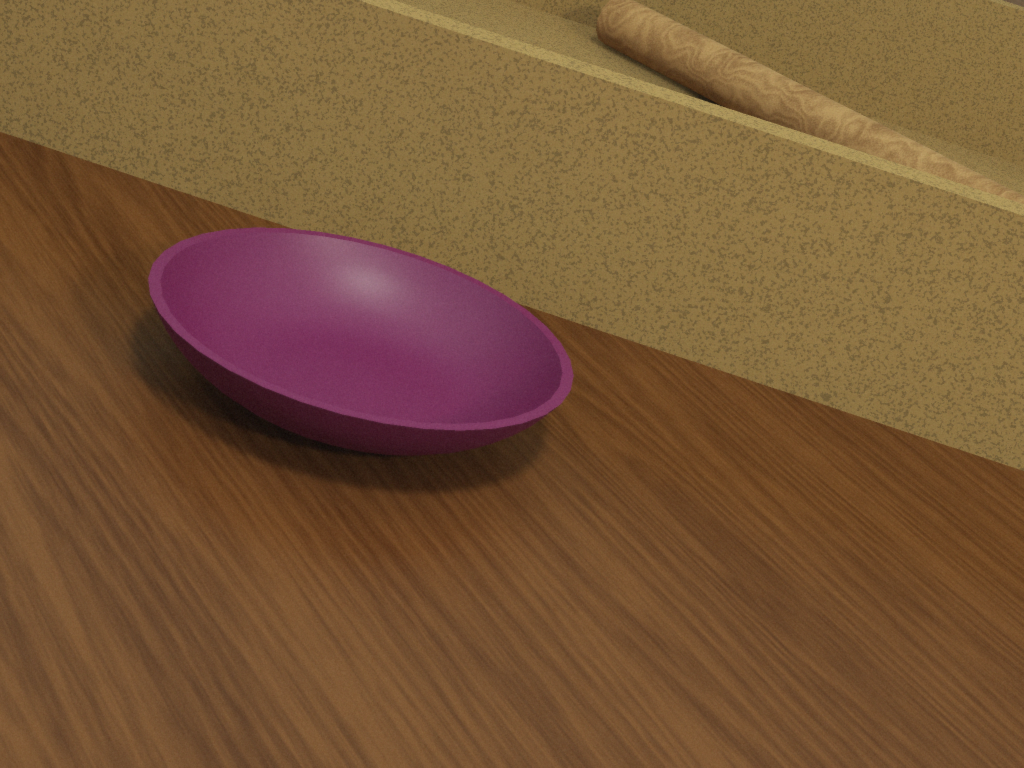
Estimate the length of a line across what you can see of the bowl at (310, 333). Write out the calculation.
Real size ~ 10.4 cm
Endpoints: (150, 293), (565, 397)
Size in pixels = sqrt((565 - 150)**2 + (397 - 293)**2) = 428 px
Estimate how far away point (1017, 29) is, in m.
0.865
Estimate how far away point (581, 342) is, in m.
0.534
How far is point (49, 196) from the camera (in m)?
0.521
